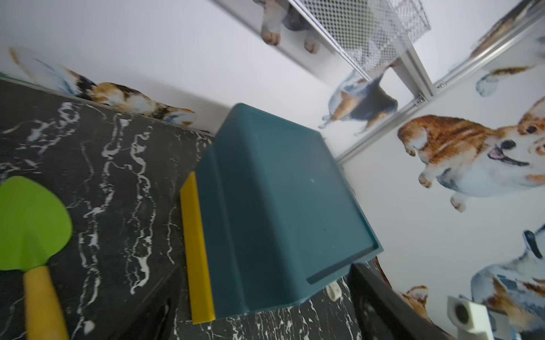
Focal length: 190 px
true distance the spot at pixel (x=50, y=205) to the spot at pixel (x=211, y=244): 21 centimetres
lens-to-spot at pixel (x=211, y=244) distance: 25 centimetres
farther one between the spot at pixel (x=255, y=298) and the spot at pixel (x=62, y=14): the spot at pixel (x=62, y=14)
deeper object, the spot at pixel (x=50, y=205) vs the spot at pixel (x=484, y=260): the spot at pixel (x=484, y=260)
